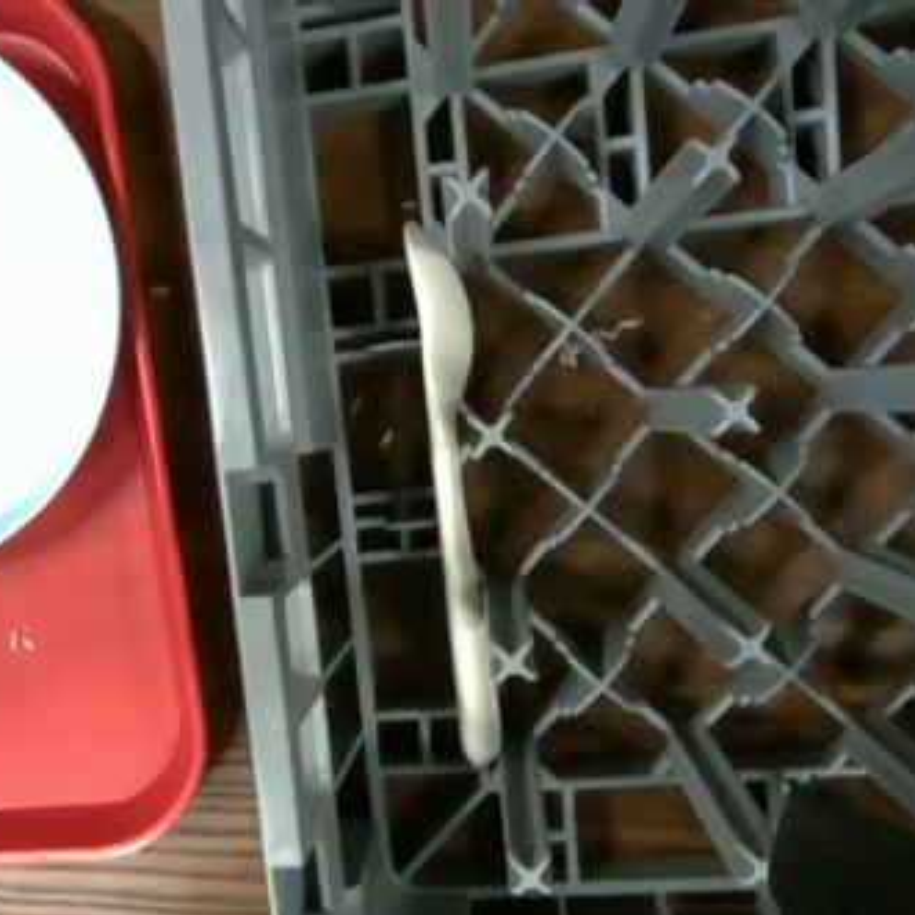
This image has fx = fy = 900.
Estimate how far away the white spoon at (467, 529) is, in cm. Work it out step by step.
Actual size ≈ 14.8 cm
Endpoints: (432, 228), (494, 761)
Size in pixels = √((494 − 432)² + (761 − 228)²) = 537 px
Depth = focal length × actual size / size in pixels = 900 × 14.8 / 537 = 24.8 cm
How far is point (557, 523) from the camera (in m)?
0.272
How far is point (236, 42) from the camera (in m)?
0.212
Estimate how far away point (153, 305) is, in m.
0.302
